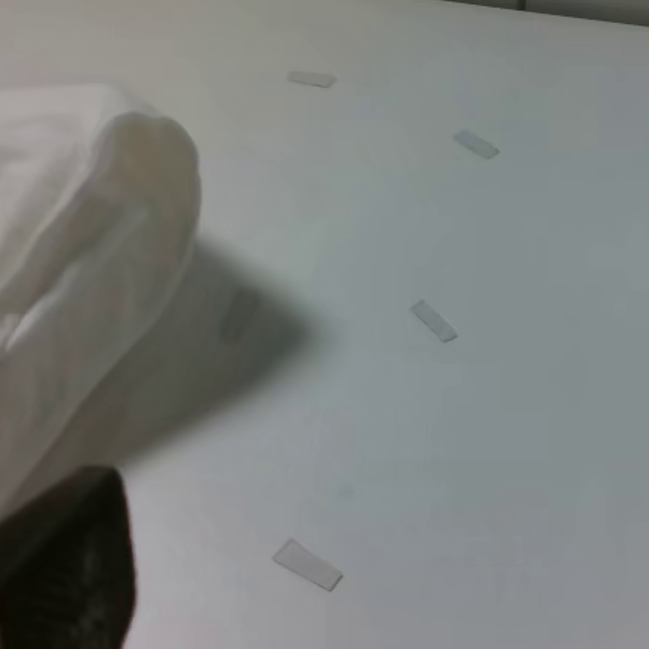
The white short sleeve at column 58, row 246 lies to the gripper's left.
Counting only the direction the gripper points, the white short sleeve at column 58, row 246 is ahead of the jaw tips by 0.277 meters.
